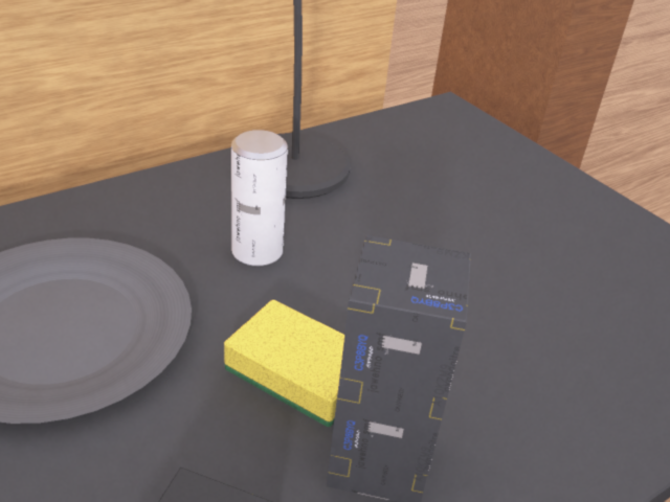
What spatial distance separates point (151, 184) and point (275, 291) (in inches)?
9.40

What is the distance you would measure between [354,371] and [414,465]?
97 millimetres

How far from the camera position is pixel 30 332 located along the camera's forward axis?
0.659 m

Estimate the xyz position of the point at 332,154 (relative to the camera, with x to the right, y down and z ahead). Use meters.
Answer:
(-0.003, -0.120, 0.924)

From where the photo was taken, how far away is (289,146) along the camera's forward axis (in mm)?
930

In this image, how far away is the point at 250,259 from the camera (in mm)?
755

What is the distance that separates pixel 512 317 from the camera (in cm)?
73.4

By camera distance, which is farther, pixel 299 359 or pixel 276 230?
pixel 276 230

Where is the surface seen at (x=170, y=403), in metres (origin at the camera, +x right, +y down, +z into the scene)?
(-0.137, 0.126, 0.613)

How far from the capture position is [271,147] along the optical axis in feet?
2.275

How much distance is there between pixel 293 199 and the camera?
86.9 centimetres

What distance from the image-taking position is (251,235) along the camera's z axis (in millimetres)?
736

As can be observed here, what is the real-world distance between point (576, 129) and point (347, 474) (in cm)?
133.2

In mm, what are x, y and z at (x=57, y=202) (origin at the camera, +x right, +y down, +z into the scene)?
(-313, -55, 827)

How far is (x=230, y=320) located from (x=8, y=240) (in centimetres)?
26.4

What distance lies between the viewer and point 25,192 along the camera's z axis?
1.006 metres

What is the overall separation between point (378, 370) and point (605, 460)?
9.67 inches

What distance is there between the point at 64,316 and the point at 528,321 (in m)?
0.441

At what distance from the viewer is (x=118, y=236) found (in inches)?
30.94
